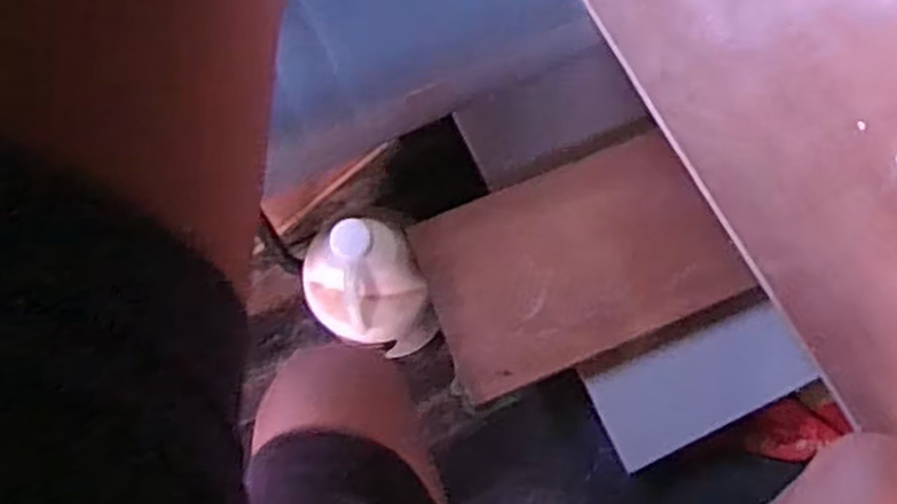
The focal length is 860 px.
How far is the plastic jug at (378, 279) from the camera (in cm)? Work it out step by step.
Edge pixels: (387, 222), (387, 357)
Real size ≈ 14.4 cm
Size in pixels = 357 − 222 = 135 px
Depth = focal length × real size ÷ size in pixels = 860 × 14.4 ÷ 135 = 91.7 cm
